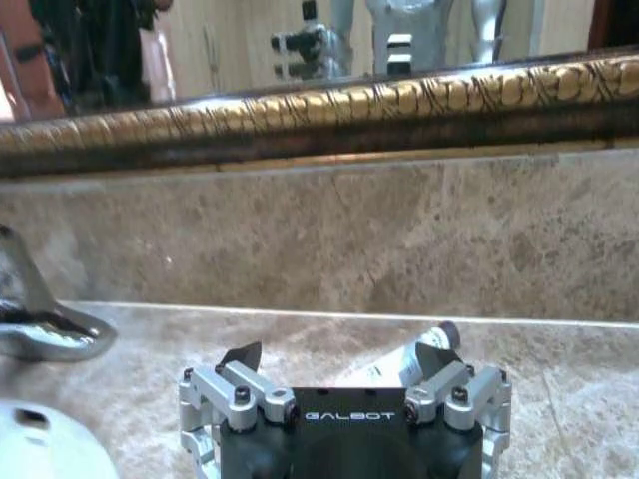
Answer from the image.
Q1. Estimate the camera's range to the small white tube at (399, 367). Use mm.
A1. 265mm

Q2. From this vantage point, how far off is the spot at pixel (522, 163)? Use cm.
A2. 27.5cm

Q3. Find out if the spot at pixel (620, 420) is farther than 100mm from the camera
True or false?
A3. true

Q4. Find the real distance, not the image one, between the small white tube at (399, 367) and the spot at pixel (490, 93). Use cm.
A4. 17.9cm

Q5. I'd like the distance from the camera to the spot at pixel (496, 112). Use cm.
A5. 26.1cm

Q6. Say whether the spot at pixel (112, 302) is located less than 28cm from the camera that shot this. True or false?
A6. false

